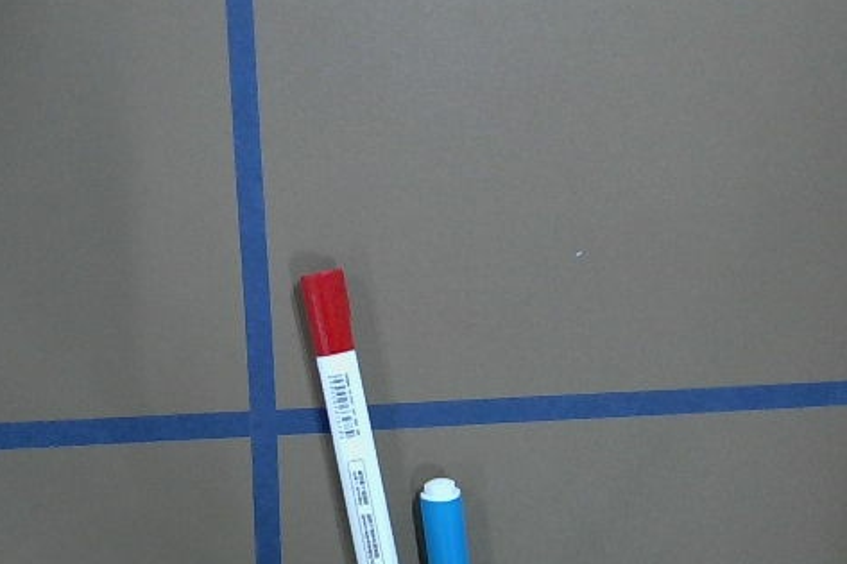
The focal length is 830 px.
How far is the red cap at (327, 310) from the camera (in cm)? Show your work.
True size ≈ 3.0 cm
Endpoints: (320, 273), (336, 354)
Size in the image = √((336 - 320)² + (354 - 273)²) = 83 px
Distance from the camera = focal length · true size / size in the image = 830 · 3.0 / 83 = 30.0 cm
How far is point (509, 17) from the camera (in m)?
0.314
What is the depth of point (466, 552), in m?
0.315
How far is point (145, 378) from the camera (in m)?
0.310
